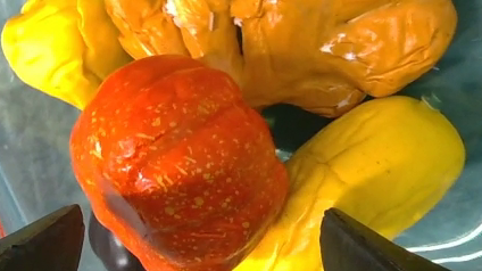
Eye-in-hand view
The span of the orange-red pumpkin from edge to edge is 63 millimeters.
